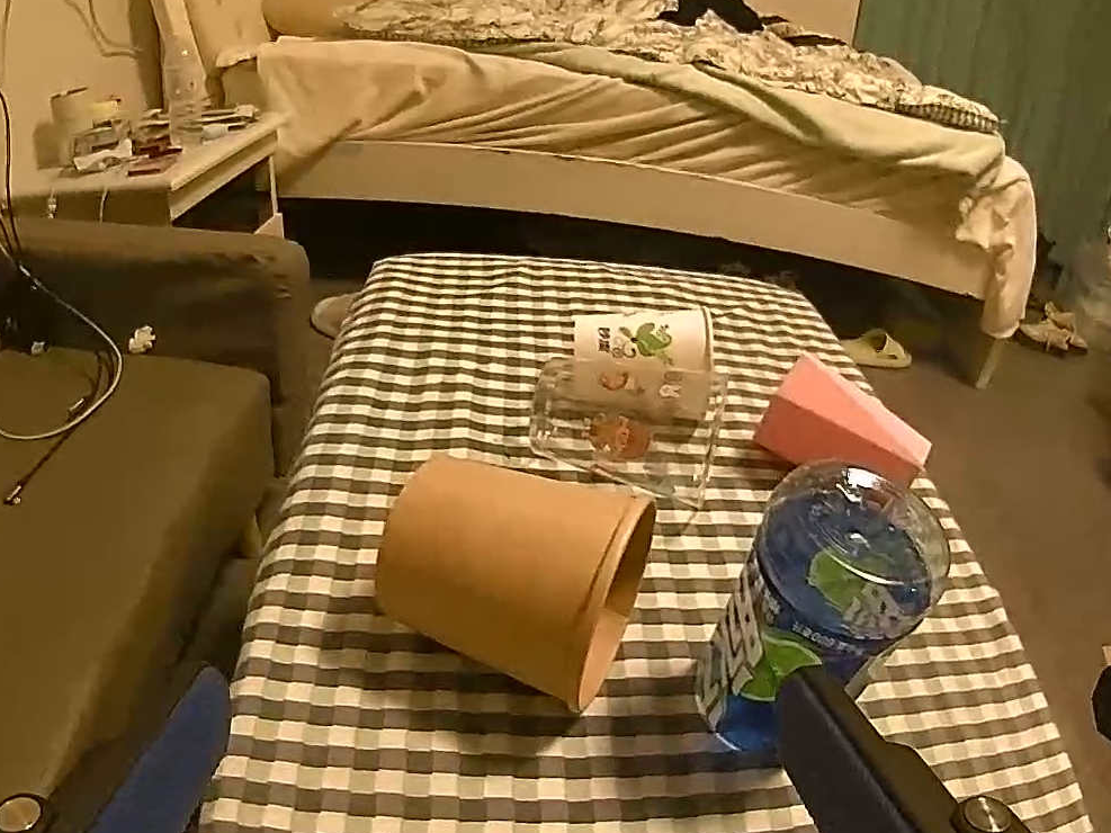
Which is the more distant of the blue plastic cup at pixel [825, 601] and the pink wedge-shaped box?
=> As for the blue plastic cup at pixel [825, 601] and the pink wedge-shaped box, the farther away is the pink wedge-shaped box.
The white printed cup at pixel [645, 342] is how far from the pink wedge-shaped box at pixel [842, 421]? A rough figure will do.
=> Taking depth into account, the pink wedge-shaped box and the white printed cup at pixel [645, 342] are 123 mm apart.
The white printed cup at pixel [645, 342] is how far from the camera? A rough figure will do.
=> The picture puts the white printed cup at pixel [645, 342] at a depth of 393 mm.
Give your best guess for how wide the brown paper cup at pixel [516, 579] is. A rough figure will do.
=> From the image, the width of the brown paper cup at pixel [516, 579] is estimated at 73 mm.
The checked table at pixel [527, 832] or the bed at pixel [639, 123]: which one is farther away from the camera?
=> In terms of distance to the camera, between the checked table and the bed the larger belongs to the bed.
